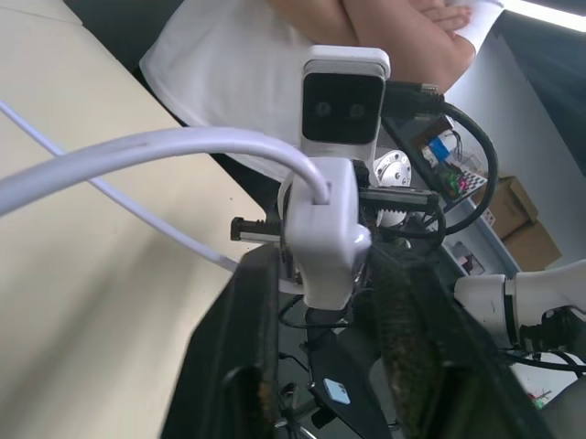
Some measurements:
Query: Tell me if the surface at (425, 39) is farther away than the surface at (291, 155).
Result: yes
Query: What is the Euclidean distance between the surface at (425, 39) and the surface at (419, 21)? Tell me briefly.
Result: Around 2.7 cm.
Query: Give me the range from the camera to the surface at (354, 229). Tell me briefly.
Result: Roughly 9.0 cm from the viewpoint.
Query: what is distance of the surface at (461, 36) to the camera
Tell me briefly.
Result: That's 54.2 cm.
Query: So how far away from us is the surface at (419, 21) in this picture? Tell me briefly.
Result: It's about 50.4 cm away.
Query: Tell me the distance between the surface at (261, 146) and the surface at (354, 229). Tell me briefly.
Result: Close to 3.5 cm.
